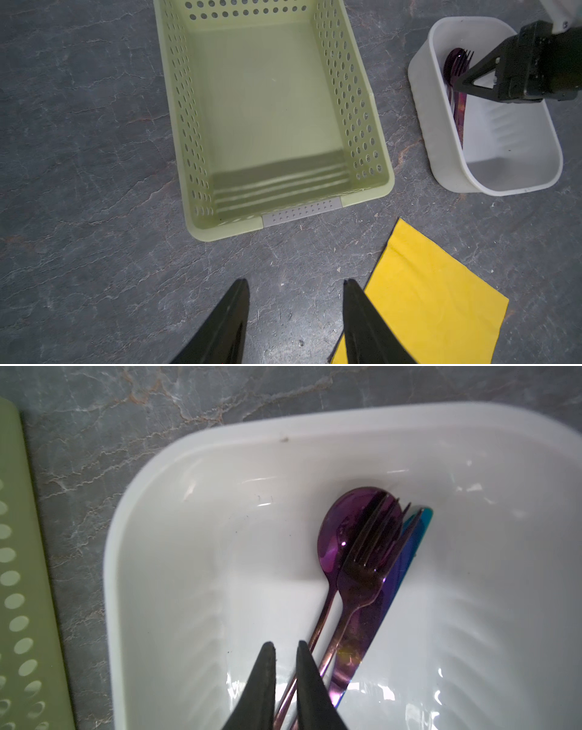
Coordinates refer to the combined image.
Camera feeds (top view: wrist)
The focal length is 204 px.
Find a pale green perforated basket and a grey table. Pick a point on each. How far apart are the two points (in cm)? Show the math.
Pale green perforated basket: pixel (387, 176), depth ≈ 21.9 cm
Grey table: pixel (95, 157), depth ≈ 25.5 cm
Gap across the image ≈ 35.2 cm
Depth gap = 25.5 − 21.9 = 3.6 cm
Straight-line distance = √(gap across the image² + depth gap²) = √(35.2² + 3.6²) = 35.4 cm
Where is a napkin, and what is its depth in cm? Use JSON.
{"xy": [434, 299], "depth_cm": 28.2}
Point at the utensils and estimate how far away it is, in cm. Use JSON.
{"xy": [455, 63], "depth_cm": 33.9}
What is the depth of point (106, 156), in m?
0.257
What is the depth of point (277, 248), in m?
0.267
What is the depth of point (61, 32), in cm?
27.7
